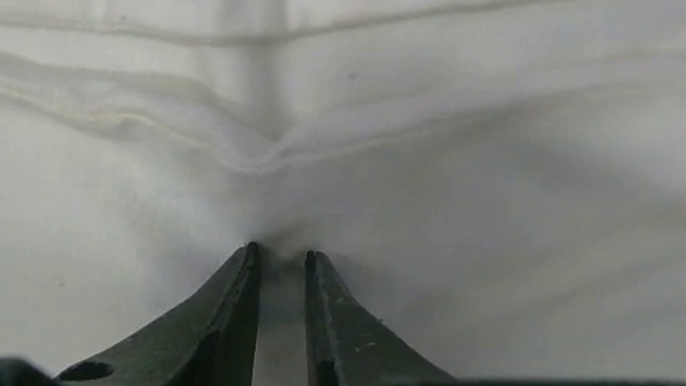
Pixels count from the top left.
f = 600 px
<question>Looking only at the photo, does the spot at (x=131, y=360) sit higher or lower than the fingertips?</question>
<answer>In the photo, the spot at (x=131, y=360) appears lower than the fingertips.</answer>
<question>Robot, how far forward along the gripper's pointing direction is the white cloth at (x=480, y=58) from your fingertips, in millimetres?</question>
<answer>Something like 36 millimetres.</answer>
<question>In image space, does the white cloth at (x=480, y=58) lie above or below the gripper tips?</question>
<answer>The white cloth at (x=480, y=58) appears above the gripper tips in the photo.</answer>
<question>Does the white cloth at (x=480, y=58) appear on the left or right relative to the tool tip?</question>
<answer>Right.</answer>
